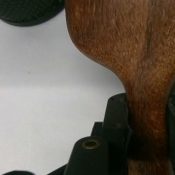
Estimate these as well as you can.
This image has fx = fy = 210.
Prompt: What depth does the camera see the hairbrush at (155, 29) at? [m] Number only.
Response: 0.068

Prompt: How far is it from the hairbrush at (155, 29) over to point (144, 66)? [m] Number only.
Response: 0.013

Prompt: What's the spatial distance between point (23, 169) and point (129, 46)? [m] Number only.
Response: 0.118

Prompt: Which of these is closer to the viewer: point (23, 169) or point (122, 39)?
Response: point (122, 39)

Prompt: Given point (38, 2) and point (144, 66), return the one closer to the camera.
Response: point (144, 66)

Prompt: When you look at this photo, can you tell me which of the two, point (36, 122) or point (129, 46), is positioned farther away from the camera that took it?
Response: point (36, 122)

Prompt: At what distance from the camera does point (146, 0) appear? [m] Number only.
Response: 0.068

